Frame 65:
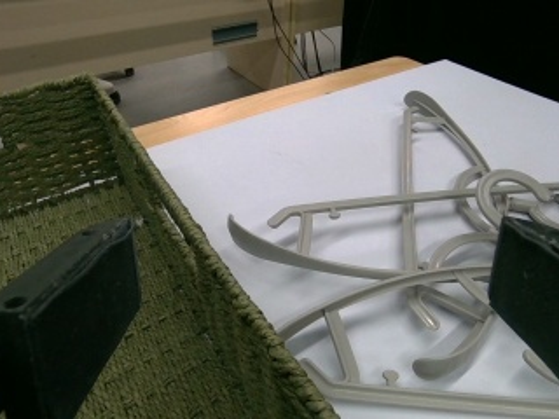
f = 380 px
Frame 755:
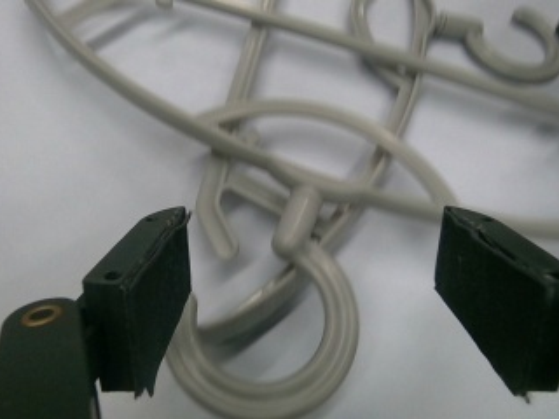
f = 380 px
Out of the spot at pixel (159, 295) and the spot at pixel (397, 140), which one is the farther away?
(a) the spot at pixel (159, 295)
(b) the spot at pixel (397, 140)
(b) the spot at pixel (397, 140)
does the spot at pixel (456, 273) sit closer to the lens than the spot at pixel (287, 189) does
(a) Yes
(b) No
(a) Yes
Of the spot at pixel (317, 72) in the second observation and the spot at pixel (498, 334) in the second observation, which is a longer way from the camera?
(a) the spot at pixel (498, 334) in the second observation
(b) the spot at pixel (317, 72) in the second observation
(b) the spot at pixel (317, 72) in the second observation
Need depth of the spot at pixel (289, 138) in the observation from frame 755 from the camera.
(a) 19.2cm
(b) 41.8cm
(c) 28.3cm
(a) 19.2cm
